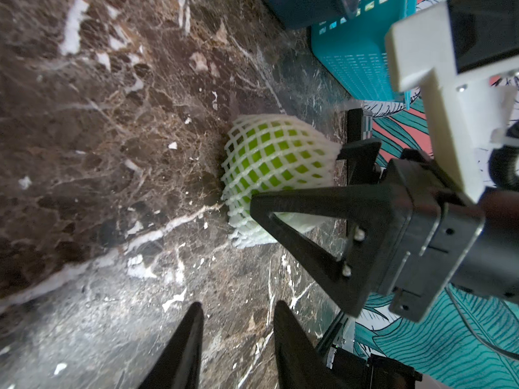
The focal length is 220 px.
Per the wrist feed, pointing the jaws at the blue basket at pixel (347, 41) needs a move up.
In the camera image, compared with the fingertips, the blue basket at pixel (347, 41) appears higher.
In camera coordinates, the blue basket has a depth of 25.9 cm.
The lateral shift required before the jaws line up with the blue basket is 13.2 cm to the right.
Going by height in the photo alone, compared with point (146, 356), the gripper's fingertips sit higher.
